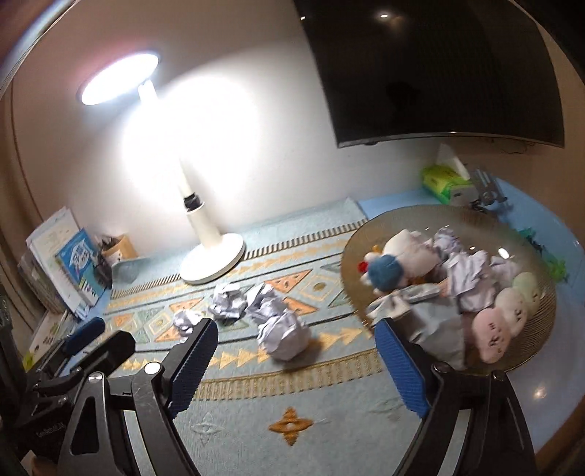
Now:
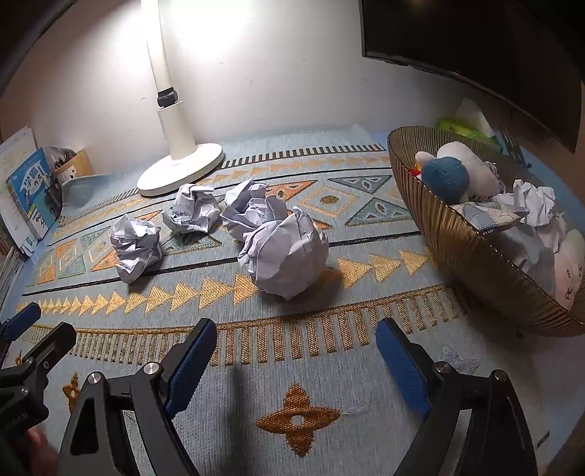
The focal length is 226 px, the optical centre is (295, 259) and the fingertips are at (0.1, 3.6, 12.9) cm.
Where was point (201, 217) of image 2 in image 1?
[234, 308]
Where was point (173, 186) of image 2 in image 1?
[210, 278]
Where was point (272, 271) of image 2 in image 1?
[274, 347]
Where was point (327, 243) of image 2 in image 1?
[308, 326]
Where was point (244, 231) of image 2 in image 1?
[259, 322]
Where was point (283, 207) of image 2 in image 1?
[283, 304]
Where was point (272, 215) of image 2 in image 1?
[275, 311]
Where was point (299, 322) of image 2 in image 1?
[294, 373]
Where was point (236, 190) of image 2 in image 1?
[253, 293]
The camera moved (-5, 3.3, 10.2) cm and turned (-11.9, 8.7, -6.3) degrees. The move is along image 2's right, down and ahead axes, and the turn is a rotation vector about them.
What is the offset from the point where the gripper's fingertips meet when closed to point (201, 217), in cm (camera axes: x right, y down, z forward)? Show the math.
Match in image 1: (234, 308)
Lens distortion: too large to triangulate
Depth ~ 19.8 cm
Right of the camera ~ -8.9 cm
Down from the camera ~ -3.9 cm
Offset = (right, down, depth) - fingertips = (-8.9, -3.9, 19.8) - (0.1, 3.6, 12.9) = (-9.0, -7.5, 6.9) cm
Is that point where the fingertips would close? no
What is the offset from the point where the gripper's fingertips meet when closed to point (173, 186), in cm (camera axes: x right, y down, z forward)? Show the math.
Match in image 1: (210, 278)
Lens distortion: too large to triangulate
Depth ~ 26.3 cm
Right of the camera ~ -16.5 cm
Down from the camera ~ -9.8 cm
Offset = (right, down, depth) - fingertips = (-16.5, -9.8, 26.3) - (0.1, 3.6, 12.9) = (-16.6, -13.4, 13.4) cm
Is that point where the fingertips would close? no
